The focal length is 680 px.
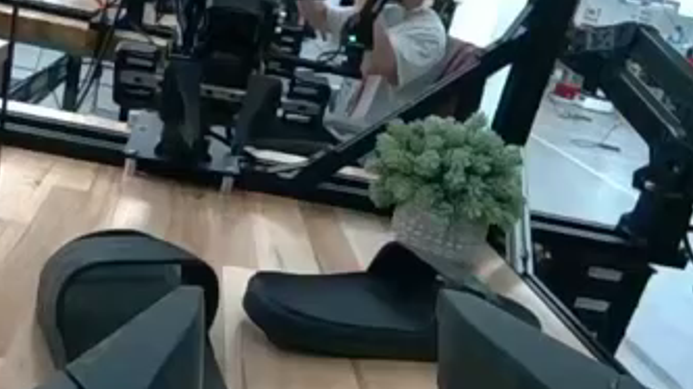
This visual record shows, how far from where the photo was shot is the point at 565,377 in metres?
0.08

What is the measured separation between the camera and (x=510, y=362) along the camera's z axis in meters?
0.08

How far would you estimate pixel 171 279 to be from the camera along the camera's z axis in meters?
0.39

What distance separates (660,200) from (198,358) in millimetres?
894

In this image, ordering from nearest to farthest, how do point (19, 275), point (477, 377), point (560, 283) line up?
point (477, 377)
point (19, 275)
point (560, 283)

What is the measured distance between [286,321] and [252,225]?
227 millimetres

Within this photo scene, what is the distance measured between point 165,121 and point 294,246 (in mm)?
220

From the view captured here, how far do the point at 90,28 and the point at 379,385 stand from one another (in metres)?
1.50

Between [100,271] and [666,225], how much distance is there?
2.480ft

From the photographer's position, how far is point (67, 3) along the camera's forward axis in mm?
1879

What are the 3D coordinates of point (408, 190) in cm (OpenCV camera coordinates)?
(5.7, -0.4, 65.8)

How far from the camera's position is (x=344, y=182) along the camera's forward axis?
2.644 feet

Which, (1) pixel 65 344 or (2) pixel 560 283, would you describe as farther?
(2) pixel 560 283

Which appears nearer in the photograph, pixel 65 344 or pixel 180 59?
pixel 65 344

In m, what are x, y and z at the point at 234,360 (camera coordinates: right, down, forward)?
(-0.074, 0.109, 0.434)

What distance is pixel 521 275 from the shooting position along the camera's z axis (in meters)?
0.73

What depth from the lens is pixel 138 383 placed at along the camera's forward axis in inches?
2.75

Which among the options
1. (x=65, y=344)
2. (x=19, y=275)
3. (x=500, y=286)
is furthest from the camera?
(x=500, y=286)

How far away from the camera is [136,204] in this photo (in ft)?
2.10

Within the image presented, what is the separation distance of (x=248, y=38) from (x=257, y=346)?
0.32 m

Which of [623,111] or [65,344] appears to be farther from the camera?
[623,111]

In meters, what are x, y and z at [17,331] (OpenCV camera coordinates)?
(-0.205, 0.086, 0.398)

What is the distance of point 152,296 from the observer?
1.258ft
